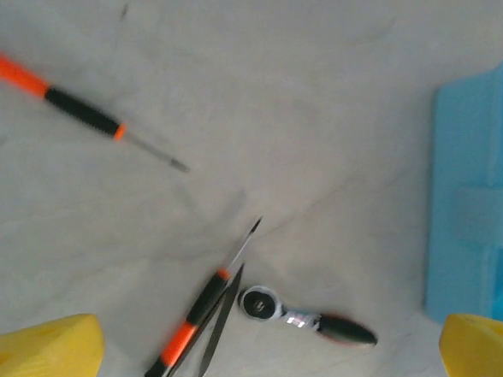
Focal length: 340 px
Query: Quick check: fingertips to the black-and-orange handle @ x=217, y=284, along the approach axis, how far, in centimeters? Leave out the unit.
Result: 13.4
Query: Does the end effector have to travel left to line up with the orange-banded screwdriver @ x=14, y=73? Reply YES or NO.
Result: YES
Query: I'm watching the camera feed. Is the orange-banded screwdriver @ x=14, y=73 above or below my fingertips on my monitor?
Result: above
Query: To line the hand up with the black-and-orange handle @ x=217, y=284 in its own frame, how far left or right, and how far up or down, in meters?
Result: left: 0.039 and down: 0.092
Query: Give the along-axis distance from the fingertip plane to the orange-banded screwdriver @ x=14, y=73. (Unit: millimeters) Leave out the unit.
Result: 140
